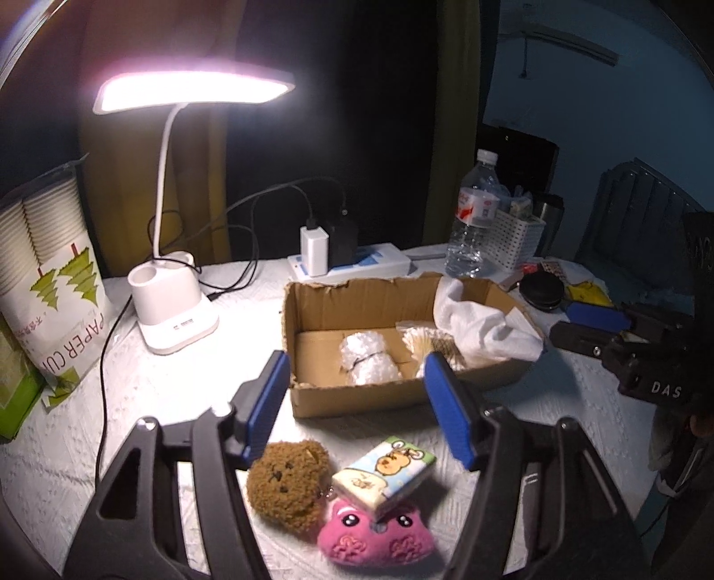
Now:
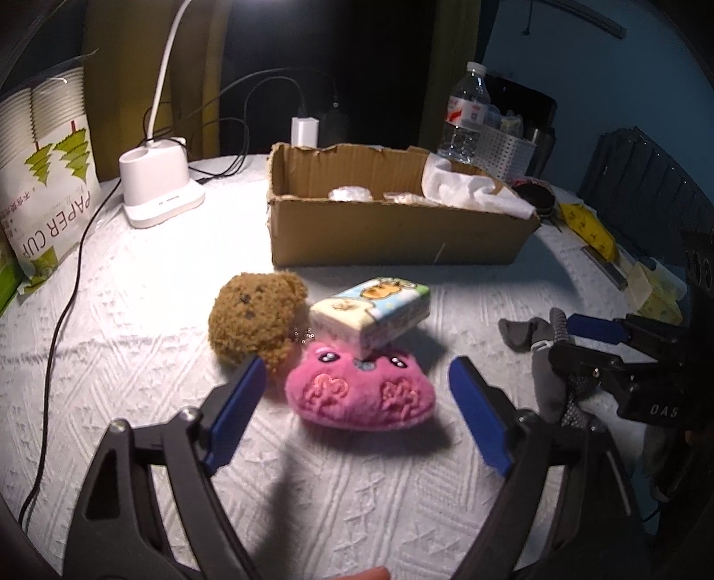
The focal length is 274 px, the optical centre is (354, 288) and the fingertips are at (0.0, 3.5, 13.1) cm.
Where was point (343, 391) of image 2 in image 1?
[362, 547]
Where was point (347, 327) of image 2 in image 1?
[364, 503]
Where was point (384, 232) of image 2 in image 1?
[396, 396]
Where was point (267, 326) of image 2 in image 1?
[299, 499]
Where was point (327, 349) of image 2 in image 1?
[348, 509]
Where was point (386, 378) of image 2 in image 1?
[395, 538]
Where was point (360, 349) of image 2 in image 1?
[375, 517]
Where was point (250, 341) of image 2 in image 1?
[286, 511]
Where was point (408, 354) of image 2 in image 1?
[414, 508]
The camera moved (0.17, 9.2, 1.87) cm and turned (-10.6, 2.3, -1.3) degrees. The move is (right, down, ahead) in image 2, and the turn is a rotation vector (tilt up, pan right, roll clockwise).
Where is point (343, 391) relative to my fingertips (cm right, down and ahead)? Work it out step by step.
Match in image 1: (362, 547)
Lens distortion: too large to triangulate
Depth by eye ~ 12.3 cm
Right of the camera ~ -0.5 cm
Down from the camera ~ 4.9 cm
From the fingertips = (right, down, depth) - fingertips = (-0.5, 4.9, 12.3) - (0.0, 3.5, 13.1) = (-0.5, 1.4, -0.8) cm
If I closed now, would that point be between the fingertips? maybe
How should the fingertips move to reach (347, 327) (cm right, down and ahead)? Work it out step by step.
Match in image 1: (364, 503)
Lens distortion: too large to triangulate
Depth by eye ~ 14.0 cm
Right of the camera = (x - centre x) * depth / focal length = (347 - 354) * 14.0 / 274 = -0.4 cm
Down from the camera = (y - centre y) * depth / focal length = (327 - 288) * 14.0 / 274 = 2.0 cm
From the fingertips = (right, down, depth) - fingertips = (-0.4, 2.0, 14.0) - (0.0, 3.5, 13.1) = (-0.4, -1.5, 0.9) cm
If I closed now, would that point be between the fingertips? maybe
